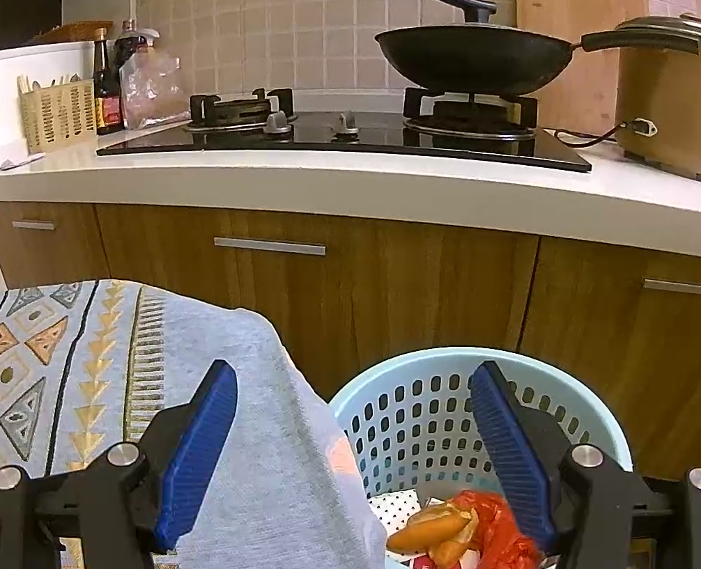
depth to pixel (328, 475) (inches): 9.2
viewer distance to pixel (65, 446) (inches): 9.2
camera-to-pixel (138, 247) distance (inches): 21.9
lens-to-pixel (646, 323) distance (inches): 16.3
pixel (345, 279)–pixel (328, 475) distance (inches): 11.2
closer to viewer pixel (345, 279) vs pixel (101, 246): pixel (345, 279)
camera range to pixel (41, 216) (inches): 23.0
